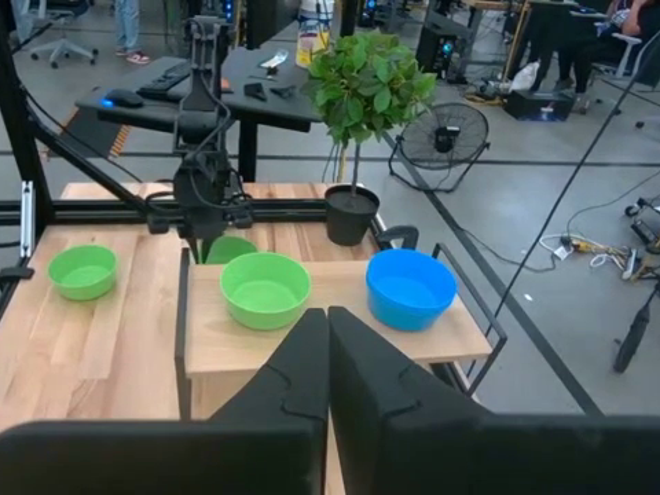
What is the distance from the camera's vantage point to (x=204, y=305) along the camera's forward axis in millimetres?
583

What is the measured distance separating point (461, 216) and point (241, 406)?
9.352ft

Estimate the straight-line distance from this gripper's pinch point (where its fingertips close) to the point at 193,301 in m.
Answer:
0.52

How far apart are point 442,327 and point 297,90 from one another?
37.52 inches

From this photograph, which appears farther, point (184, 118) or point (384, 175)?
point (384, 175)

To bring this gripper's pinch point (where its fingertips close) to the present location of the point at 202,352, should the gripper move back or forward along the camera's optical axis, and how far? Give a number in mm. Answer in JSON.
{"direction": "forward", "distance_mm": 414}

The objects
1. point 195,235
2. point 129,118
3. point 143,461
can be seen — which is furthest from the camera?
point 129,118

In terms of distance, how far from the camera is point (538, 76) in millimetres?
4479

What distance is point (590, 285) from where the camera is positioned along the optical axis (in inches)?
95.43

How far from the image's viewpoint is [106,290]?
75.6cm

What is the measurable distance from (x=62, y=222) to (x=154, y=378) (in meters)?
0.48

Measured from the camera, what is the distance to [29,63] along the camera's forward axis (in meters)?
3.89

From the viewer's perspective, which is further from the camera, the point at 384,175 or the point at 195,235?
the point at 384,175

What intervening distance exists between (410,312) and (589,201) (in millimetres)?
3092

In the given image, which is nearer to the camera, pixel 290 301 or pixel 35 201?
pixel 290 301

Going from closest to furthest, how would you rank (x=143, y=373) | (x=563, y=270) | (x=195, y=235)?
(x=143, y=373) → (x=195, y=235) → (x=563, y=270)

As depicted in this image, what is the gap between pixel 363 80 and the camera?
73.4 cm

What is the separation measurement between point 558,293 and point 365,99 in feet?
6.46

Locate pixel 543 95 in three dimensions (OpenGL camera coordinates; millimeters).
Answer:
(1953, 1400, -4308)

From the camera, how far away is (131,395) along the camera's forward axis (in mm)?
618

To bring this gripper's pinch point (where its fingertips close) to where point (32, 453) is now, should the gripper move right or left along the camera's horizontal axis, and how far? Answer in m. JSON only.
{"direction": "left", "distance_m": 0.023}

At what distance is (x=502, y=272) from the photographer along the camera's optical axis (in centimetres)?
238.6

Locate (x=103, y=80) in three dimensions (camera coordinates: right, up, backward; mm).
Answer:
(-2002, 1480, -3750)

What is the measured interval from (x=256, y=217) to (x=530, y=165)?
3.05m

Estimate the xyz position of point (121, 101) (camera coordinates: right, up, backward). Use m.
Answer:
(-0.628, 0.442, -1.283)

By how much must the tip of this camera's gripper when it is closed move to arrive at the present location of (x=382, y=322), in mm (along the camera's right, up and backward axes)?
(70, -82, -502)

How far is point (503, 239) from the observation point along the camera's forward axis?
103.99 inches
